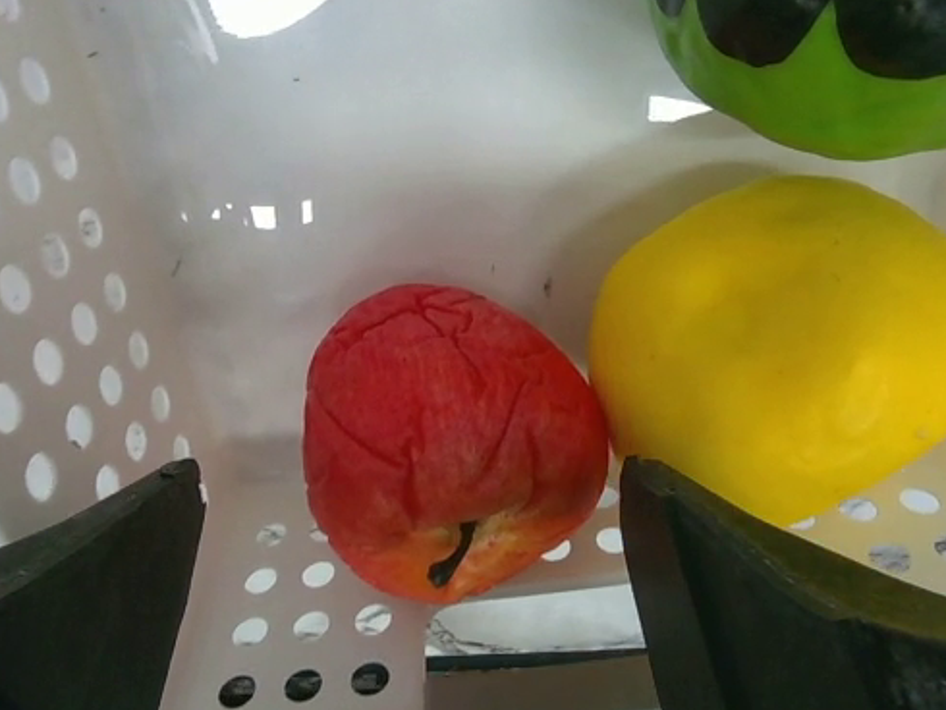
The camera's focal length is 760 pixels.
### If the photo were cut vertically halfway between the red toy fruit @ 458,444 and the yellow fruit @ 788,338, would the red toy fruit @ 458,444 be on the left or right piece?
Left.

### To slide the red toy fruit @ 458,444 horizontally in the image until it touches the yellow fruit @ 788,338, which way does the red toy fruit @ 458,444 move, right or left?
Right.

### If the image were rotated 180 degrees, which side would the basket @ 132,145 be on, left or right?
Right.

